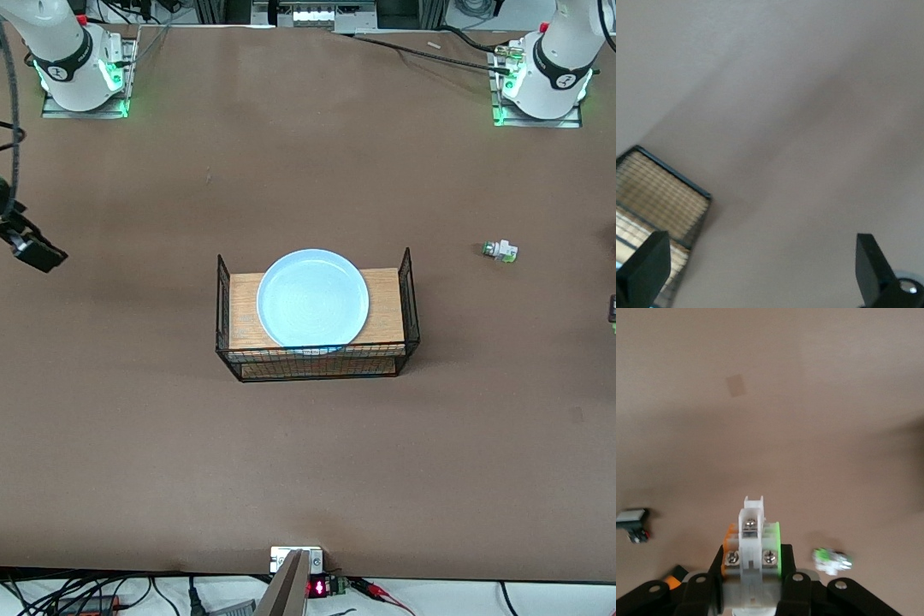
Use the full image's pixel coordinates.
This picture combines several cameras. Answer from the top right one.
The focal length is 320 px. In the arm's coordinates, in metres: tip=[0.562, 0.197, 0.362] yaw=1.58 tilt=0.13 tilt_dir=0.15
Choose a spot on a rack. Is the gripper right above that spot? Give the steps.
Rack: at (631, 199)
Spot straight below the gripper: (774, 107)
Error right in the image ≈ -0.200 m
Error up in the image ≈ -0.106 m
Image right, in the arm's axes = (cos(yaw), sin(yaw)) = (cos(1.58), sin(1.58)) = (-0.009, 1.000)
Image up, in the arm's axes = (-sin(yaw), cos(yaw)) = (-1.000, -0.009)
Move = error right × image right + error up × image up = -0.200 × (-0.009, 1.000) + (-0.106) × (-1.000, -0.009) = (0.108, -0.199) m
New position = tip + move = (0.562, 0.197) + (0.108, -0.199) = (0.670, -0.002) m
Distance to move = √(0.108² + (-0.199)²) = 0.226 m
Lined up (within 0.02 m)? 0.226 ≥ 0.02, so no
